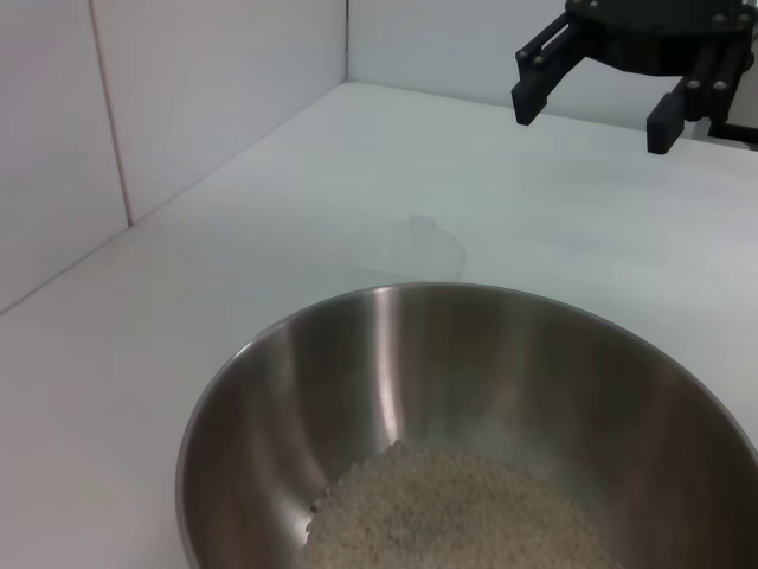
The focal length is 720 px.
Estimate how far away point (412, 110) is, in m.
0.794
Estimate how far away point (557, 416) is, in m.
0.360
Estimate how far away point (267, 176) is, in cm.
65.6
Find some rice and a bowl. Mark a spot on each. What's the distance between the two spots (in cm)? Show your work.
Rice: pixel (419, 509), depth ~ 35.3 cm
Bowl: pixel (516, 378), depth ~ 36.8 cm
Gap across the image ~ 8.0 cm
Depth gap = 36.8 - 35.3 = 1.5 cm
Straight-line distance = sqrt(gap across the image**2 + depth gap**2) = sqrt(8.0**2 + 1.5**2) = 8.1 cm
